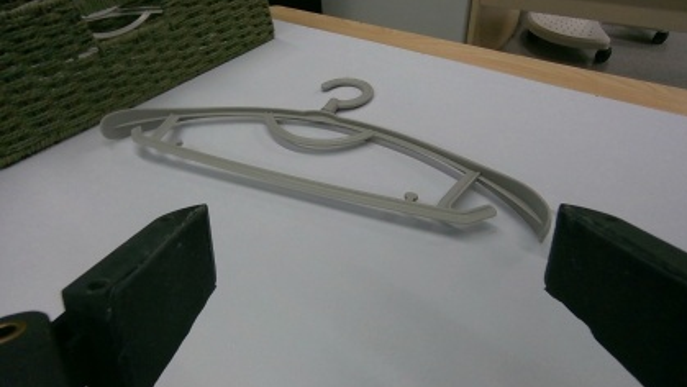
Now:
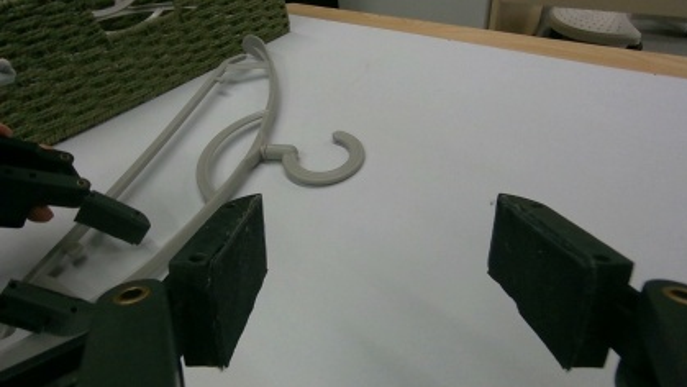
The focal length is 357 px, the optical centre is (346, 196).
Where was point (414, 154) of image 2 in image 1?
[384, 164]
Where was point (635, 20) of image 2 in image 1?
[606, 25]
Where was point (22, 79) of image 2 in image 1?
[18, 86]
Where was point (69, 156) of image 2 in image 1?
moved
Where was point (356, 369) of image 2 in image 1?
[328, 350]
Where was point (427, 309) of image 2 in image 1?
[388, 300]
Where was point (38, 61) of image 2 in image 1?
[34, 69]
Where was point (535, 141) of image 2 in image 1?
[490, 155]
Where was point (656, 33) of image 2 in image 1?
[625, 39]
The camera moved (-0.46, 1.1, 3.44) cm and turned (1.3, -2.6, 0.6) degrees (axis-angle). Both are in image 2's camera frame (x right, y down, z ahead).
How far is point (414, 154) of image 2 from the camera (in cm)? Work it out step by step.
In image 1: (384, 164)
Lens distortion: small
Without the rotation = (384, 164) rotated by (-1.3, 2.6, -0.6) degrees = (400, 172)
Parallax in y = 172 - 154 = 18 px
Pixels from centre = 172 - 196 = -24 px
Depth = (focal length * move down - pixels from centre * move ahead) / parallax = (357 * 1.1 - (-24) * 3.44) / 18 = (392.7 - (-82.56)) / 18 = 475.26 / 18 = 26.4 cm
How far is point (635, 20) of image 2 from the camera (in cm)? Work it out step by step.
In image 1: (606, 25)
Lens distortion: small
Without the rotation = (606, 25) rotated by (-1.3, 2.6, -0.6) degrees = (627, 26)
Parallax in x = 627 - 635 = -8 px, too small to triangulate
Depth by eye: about 156.4 cm
